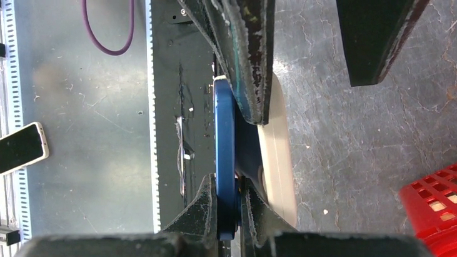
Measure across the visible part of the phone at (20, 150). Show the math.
Actual span ≈ 7.9 cm
Edges: (13, 132), (26, 165)
Apparent span = √((26 − 13)² + (165 − 132)²) = 35 px
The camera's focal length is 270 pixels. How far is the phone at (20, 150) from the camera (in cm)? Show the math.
Depth = focal length × actual span ÷ apparent span = 270 × 7.9 ÷ 35 = 60.9 cm
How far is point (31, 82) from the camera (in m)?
0.577
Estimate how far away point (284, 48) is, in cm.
39.7
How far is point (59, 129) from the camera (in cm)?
55.9
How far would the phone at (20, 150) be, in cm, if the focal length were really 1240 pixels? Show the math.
Depth = focal length × actual span ÷ apparent span = 1240 × 7.9 ÷ 35 = 279.9 cm
